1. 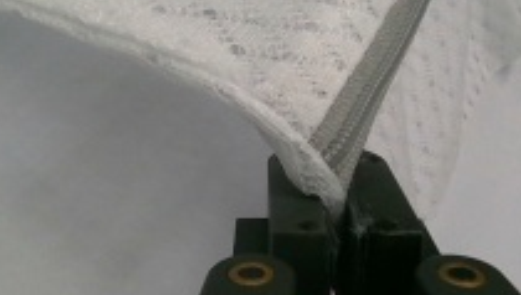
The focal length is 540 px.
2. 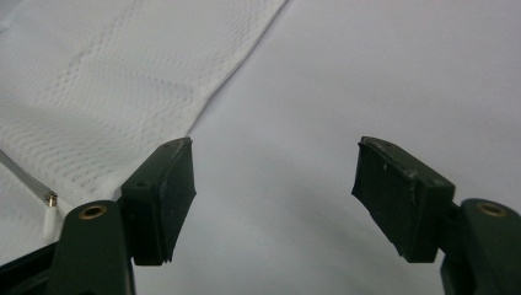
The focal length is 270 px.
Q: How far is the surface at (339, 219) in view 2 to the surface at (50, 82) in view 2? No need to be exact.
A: 25 centimetres.
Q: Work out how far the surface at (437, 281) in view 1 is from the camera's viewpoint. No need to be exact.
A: 7 centimetres.
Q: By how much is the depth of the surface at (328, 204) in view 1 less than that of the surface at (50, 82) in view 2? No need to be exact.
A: 13 centimetres.
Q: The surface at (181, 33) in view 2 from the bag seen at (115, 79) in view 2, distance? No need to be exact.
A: 7 centimetres.
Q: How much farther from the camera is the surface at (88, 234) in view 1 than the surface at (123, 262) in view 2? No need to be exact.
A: 7 centimetres.
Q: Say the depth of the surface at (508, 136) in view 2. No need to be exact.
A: 14 centimetres.
